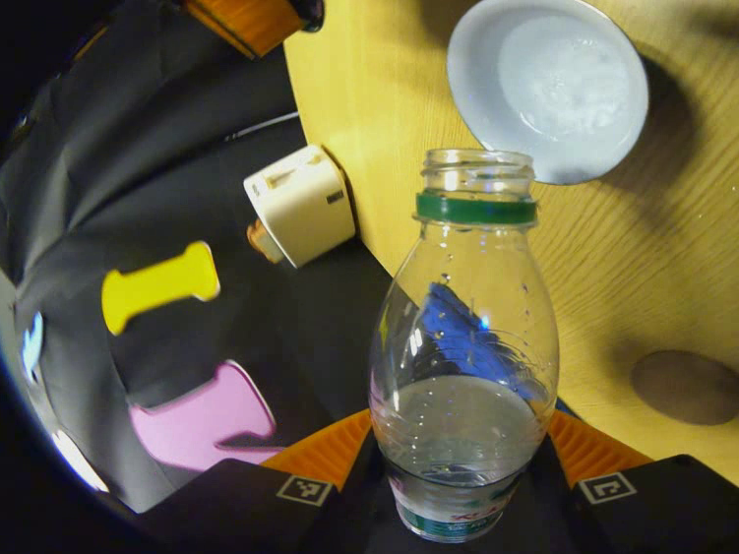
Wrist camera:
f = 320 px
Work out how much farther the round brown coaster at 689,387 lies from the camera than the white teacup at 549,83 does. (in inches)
approximately 1.8 inches
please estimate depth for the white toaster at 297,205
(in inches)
approximately 17.0 inches
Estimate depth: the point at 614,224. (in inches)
approximately 5.4 inches
